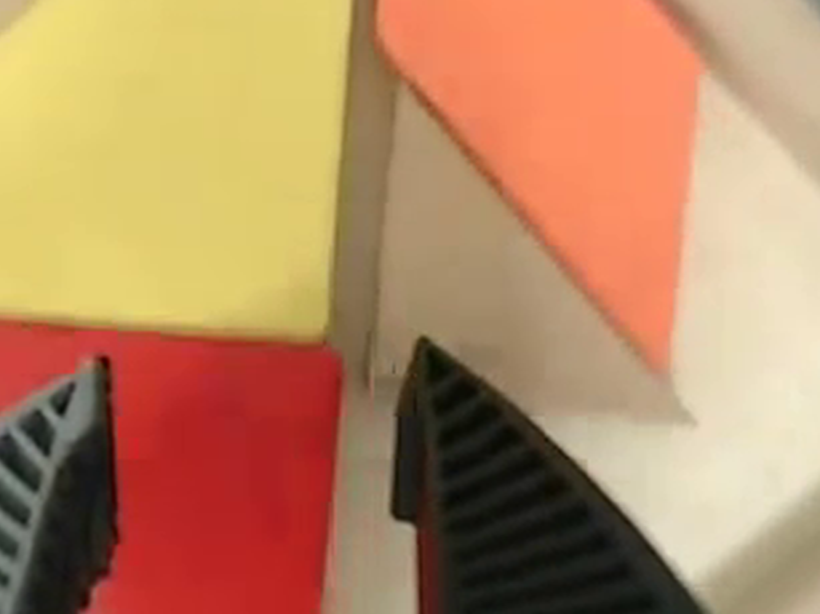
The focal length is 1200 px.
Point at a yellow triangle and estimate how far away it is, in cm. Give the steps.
Pixel: (124, 164)
Opposite edges: (32, 3), (318, 334)
Size in pixels = √((318 − 32)² + (334 − 3)²) = 437 px
Physical size ≈ 5.0 cm
Distance = focal length × physical size ÷ size in pixels = 1200 × 5.0 ÷ 437 = 13.7 cm
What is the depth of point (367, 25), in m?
0.14
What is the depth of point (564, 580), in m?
0.09
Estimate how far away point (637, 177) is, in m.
0.14
